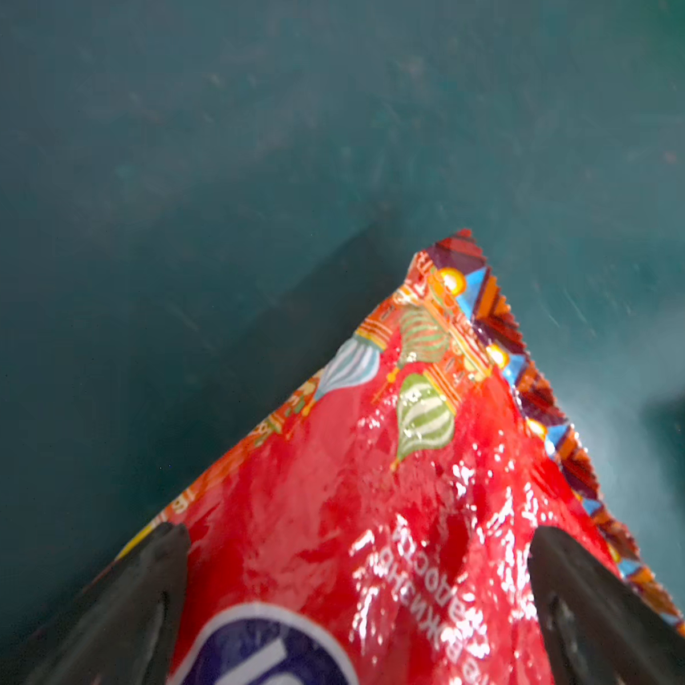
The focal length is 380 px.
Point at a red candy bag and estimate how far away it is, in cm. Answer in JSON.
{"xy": [363, 519], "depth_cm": 8.9}
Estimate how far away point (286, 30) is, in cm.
11.4
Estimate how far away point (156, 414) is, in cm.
10.6
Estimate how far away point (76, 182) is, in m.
0.10
